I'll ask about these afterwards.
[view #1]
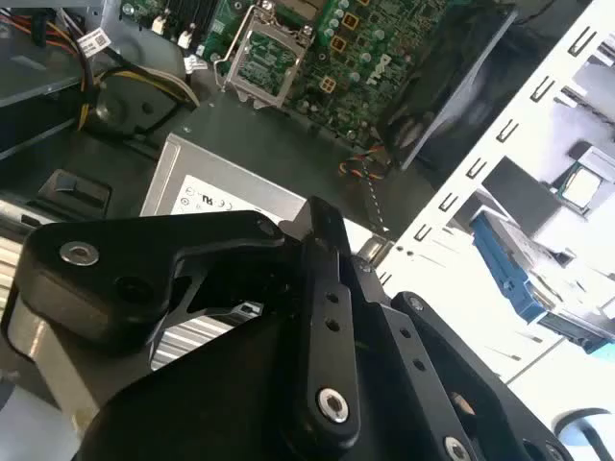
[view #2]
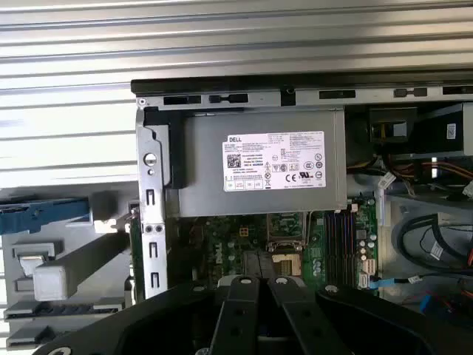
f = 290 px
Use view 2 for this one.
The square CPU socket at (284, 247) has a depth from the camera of 15 inches.
